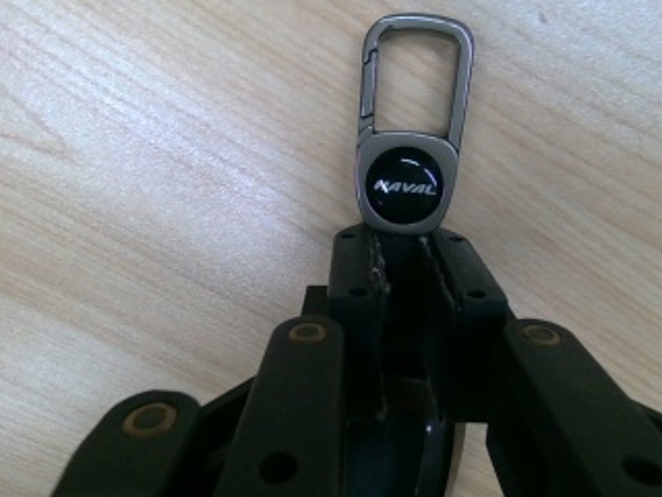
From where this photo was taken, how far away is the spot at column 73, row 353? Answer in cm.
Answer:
12.1 centimetres
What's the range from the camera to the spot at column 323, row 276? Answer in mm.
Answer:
109 millimetres
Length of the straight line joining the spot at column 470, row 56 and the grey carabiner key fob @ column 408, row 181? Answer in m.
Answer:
0.030 metres
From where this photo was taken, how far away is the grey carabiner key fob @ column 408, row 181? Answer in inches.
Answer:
3.1 inches
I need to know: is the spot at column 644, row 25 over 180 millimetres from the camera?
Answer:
no
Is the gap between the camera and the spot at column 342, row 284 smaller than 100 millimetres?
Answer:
yes
